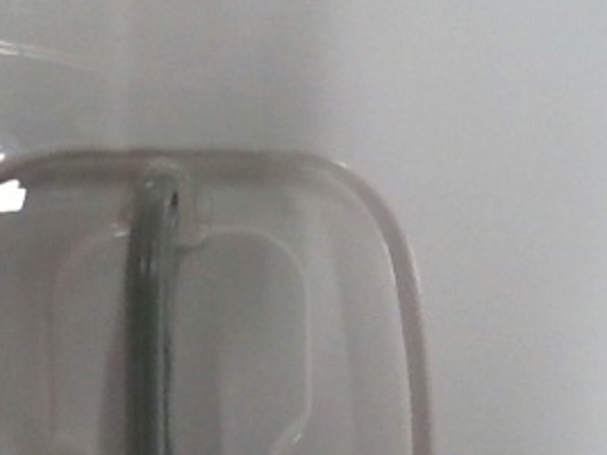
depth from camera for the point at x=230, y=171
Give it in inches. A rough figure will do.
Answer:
9 inches
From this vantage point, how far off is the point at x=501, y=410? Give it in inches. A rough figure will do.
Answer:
10 inches
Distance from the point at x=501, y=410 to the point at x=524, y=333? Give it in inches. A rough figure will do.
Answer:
1 inch
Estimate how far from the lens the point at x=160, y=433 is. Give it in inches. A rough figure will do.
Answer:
6 inches
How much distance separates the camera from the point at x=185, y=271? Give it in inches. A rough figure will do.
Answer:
9 inches
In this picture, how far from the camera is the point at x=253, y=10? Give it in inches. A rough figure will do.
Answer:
9 inches
